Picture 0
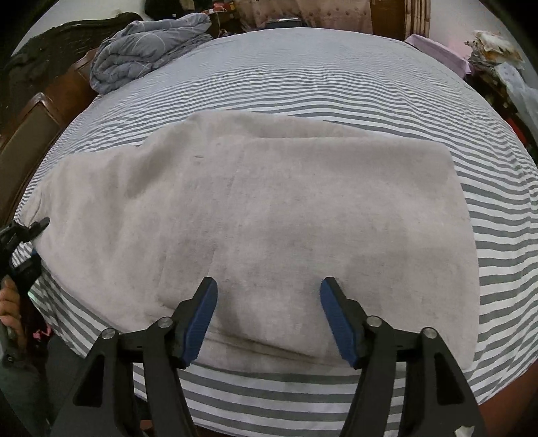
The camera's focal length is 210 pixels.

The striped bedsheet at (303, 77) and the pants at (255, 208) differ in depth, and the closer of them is the pants.
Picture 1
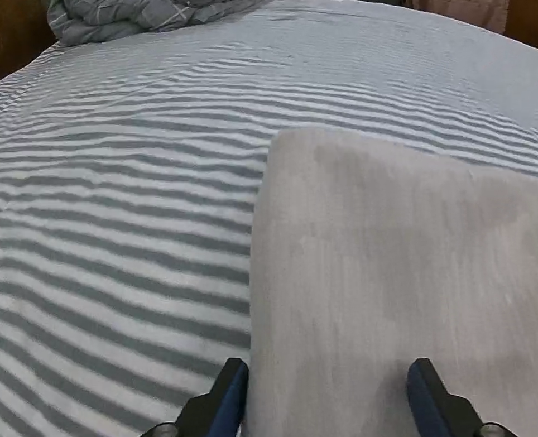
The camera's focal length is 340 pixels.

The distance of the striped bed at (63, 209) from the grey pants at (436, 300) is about 26.8 cm.
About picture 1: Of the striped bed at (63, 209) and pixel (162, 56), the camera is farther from pixel (162, 56).
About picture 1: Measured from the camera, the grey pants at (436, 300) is 12.3 cm away.
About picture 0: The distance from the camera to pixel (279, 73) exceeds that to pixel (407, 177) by 16.5 cm.
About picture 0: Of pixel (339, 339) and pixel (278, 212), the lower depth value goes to pixel (339, 339).
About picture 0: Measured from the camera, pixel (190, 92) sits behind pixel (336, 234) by 19.8 cm.
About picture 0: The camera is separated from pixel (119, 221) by 17.9 cm.
